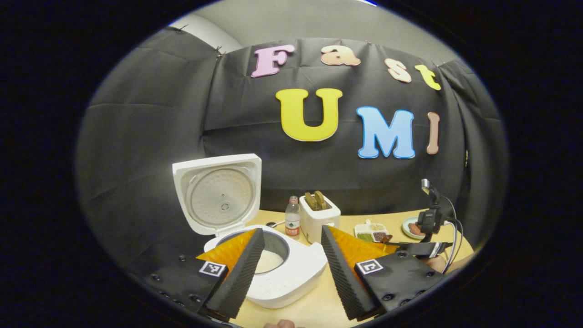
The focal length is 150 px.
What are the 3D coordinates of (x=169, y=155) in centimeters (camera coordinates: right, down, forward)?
(-65.1, -7.0, 56.8)

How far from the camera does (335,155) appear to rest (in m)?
0.74

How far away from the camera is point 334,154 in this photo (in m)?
0.74

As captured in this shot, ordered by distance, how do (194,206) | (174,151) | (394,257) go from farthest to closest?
(174,151) > (194,206) > (394,257)

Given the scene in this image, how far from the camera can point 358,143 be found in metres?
0.71

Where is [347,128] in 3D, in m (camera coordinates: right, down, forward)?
(0.296, -0.227, 0.702)

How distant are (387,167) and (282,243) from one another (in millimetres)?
694

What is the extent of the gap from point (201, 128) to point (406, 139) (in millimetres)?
1246

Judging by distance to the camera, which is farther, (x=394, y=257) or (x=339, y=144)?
(x=339, y=144)

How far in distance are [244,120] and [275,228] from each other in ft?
2.35

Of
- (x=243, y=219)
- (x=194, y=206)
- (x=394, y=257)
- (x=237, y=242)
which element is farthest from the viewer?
(x=243, y=219)

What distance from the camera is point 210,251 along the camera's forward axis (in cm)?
8.4

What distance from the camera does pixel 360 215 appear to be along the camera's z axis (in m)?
0.78

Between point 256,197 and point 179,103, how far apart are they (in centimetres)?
75.9

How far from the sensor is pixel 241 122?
2.569 ft

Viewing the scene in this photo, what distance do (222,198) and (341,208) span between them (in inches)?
26.88

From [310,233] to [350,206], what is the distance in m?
0.35

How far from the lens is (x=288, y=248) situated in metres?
0.34

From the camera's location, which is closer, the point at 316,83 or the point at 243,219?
the point at 243,219

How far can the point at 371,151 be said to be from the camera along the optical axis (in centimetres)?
70.3

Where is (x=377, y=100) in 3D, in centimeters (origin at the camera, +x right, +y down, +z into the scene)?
(48.6, -42.4, 63.3)

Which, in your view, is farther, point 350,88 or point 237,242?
point 350,88

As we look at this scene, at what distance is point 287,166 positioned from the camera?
2.625 feet
